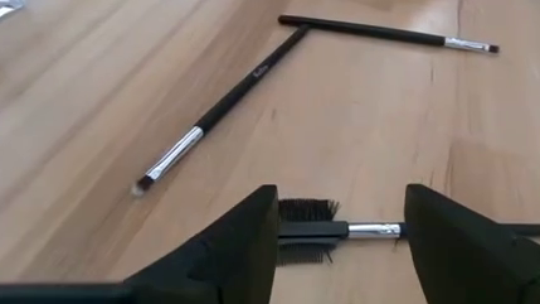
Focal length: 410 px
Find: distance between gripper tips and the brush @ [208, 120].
99 mm

